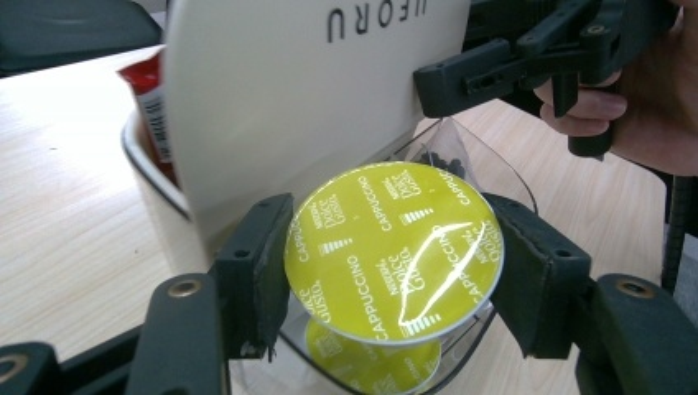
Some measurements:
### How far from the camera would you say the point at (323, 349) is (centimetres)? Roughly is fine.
13 centimetres

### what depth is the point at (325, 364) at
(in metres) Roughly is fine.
0.13 metres

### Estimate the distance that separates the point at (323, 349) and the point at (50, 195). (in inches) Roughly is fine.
10 inches

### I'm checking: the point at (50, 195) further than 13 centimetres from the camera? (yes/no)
Yes

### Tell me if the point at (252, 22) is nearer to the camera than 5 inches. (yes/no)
Yes

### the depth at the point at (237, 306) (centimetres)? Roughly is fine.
7 centimetres

